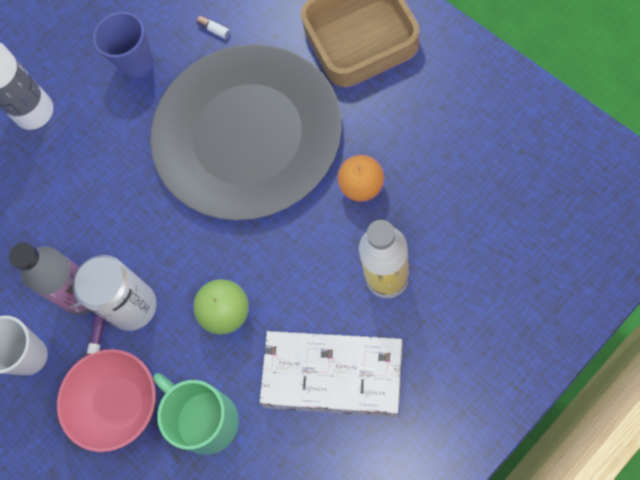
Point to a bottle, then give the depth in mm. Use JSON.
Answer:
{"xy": [48, 275], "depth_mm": 970}

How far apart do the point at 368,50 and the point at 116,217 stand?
41.9cm

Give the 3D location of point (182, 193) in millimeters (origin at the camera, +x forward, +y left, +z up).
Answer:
(1117, 184, 62)

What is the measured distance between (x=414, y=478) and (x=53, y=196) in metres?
0.61

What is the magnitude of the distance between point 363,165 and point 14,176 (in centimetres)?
49.9

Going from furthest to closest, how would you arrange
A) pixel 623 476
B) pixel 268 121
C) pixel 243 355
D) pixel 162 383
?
pixel 623 476, pixel 268 121, pixel 243 355, pixel 162 383

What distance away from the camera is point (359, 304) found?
3.465 ft

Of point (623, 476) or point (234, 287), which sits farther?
point (623, 476)

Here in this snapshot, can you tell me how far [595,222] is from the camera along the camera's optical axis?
3.460 ft

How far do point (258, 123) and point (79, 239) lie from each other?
0.952ft

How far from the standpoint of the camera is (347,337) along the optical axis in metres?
1.00

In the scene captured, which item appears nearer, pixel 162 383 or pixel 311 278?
pixel 162 383

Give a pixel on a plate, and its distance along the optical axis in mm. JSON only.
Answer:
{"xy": [245, 132], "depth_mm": 1150}

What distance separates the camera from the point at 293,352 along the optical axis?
1.00 m

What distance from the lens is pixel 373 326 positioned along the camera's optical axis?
1.04 meters

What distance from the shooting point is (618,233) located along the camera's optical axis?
104.6 cm

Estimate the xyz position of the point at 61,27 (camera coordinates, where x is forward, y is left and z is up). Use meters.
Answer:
(1.248, 0.386, 0.318)

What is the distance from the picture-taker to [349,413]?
1.01m

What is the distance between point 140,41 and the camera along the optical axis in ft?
3.71
